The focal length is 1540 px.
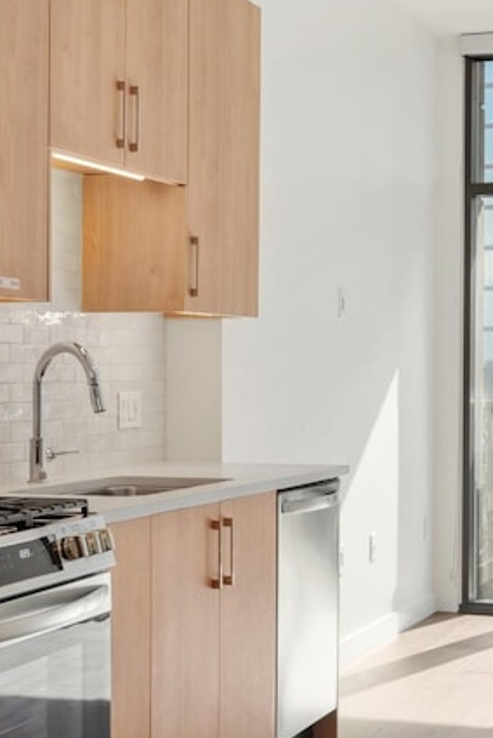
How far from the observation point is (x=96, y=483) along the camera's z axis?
4.50m

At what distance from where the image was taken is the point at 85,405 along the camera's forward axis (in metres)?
4.72

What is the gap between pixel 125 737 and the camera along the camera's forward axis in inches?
145

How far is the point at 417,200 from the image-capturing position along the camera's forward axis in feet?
24.3

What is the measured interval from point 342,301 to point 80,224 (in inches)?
72.7

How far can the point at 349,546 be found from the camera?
6356 mm

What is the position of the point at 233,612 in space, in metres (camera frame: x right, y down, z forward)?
(-0.04, 0.68, 4.34)

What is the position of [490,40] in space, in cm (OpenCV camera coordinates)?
(121, -163, 762)

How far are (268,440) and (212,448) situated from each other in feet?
1.35

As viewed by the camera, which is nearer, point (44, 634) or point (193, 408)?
point (44, 634)

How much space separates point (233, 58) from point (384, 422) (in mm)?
2291

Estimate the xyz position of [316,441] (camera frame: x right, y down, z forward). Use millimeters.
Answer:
(275, 285, 6021)

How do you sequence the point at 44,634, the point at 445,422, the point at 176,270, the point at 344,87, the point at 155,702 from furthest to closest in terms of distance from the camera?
the point at 445,422, the point at 344,87, the point at 176,270, the point at 155,702, the point at 44,634

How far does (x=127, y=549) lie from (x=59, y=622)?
1.66ft

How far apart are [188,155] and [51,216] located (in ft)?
2.14

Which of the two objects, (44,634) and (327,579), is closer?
(44,634)

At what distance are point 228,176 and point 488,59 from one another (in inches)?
123

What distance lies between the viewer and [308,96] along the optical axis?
592 centimetres

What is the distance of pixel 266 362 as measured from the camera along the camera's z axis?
18.2ft

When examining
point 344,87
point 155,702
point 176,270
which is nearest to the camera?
point 155,702

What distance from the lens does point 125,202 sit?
4711 millimetres

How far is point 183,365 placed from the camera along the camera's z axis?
5.23 metres

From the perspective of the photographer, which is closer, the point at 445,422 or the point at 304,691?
the point at 304,691
